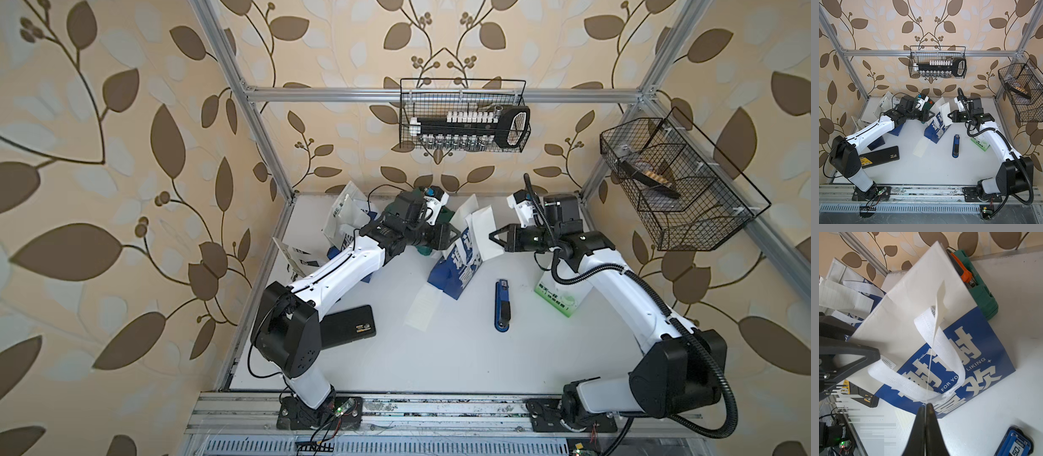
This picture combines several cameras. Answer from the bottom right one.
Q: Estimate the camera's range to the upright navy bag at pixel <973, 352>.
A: 182 millimeters
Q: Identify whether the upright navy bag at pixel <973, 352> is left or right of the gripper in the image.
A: Right
